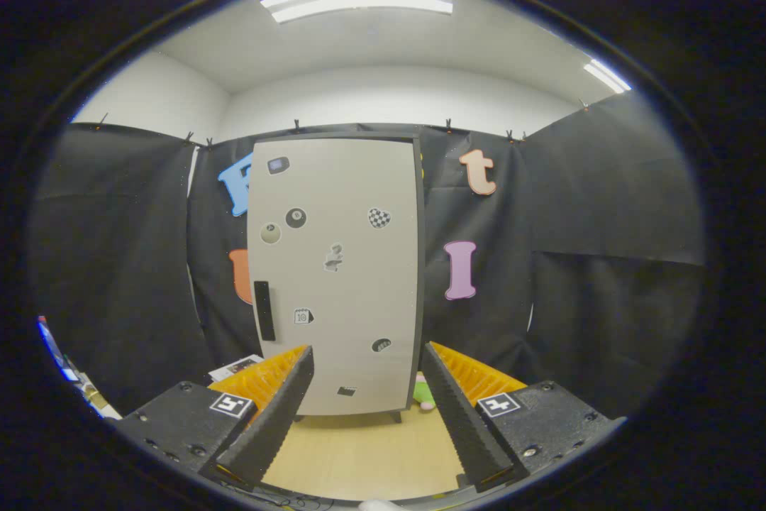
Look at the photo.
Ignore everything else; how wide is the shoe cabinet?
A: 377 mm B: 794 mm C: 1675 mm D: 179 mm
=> A
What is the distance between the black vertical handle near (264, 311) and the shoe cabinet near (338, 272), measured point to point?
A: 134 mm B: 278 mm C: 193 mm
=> C
